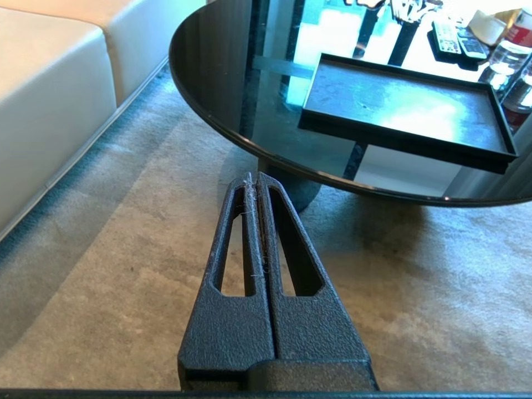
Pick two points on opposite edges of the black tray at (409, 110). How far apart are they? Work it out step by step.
Actual size ≈ 35.8 cm
Edge pixels: (309, 88), (509, 132)
Apparent size = √((509 − 309)² + (132 − 88)²) = 205 px
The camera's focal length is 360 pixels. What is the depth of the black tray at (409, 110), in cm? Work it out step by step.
Depth = focal length × actual size / apparent size = 360 × 35.8 / 205 = 62.9 cm
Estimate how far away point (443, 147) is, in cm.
61.0
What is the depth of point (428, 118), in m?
0.664
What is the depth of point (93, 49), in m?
0.955
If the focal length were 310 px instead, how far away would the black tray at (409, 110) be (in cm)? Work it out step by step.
Depth = focal length × actual size / apparent size = 310 × 35.8 / 205 = 54.1 cm
